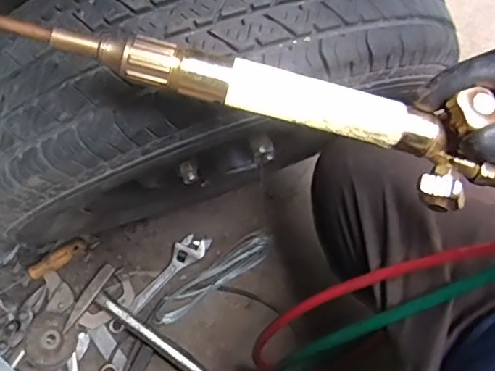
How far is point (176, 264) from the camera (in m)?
0.85
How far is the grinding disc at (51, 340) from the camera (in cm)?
82.2
